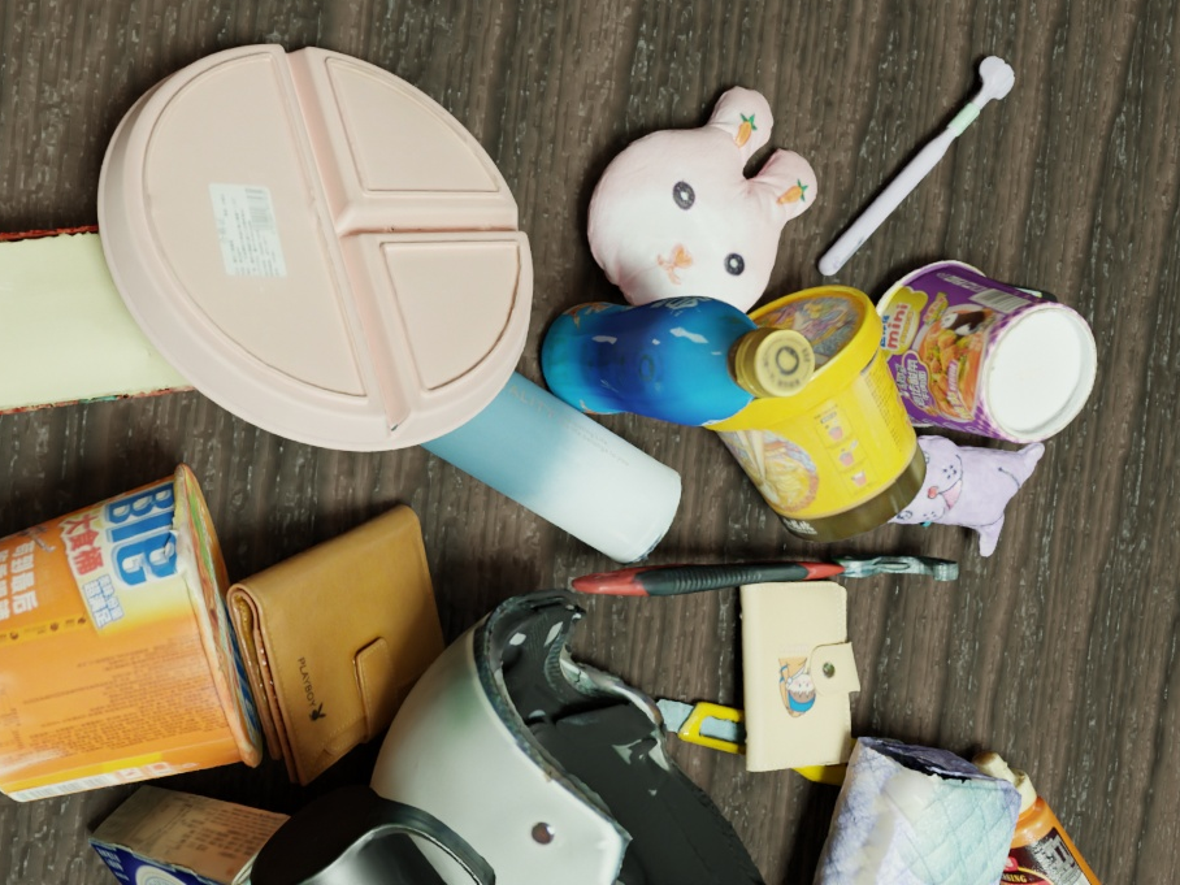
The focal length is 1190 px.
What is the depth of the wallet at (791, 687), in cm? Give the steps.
Opposite edges: (796, 582), (805, 768)
Physical span ≈ 11.7 cm
Span in pixels = √((805 - 796)² + (768 - 582)²) = 186 px
Distance from the camera = focal length · physical span / span in pixels = 1190 · 11.7 / 186 = 74.9 cm
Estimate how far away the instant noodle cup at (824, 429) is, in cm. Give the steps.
Opposite edges: (771, 302), (844, 539)
Physical span ≈ 14.7 cm
Span in pixels = √((844 - 771)² + (539 - 302)²) = 248 px
Distance from the camera = focal length · physical span / span in pixels = 1190 · 14.7 / 248 = 70.5 cm
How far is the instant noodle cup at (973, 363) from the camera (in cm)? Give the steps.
Opposite edges: (883, 348), (1096, 348)
Physical span ≈ 13.1 cm
Span in pixels = 1096 - 883 = 213 px
Distance from the camera = focal length · physical span / span in pixels = 1190 · 13.1 / 213 = 73.2 cm
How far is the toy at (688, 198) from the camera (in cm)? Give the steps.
Opposite edges: (590, 198), (815, 198)
Physical span ≈ 13.4 cm
Span in pixels = 815 - 590 = 225 px
Distance from the camera = focal length · physical span / span in pixels = 1190 · 13.4 / 225 = 70.9 cm
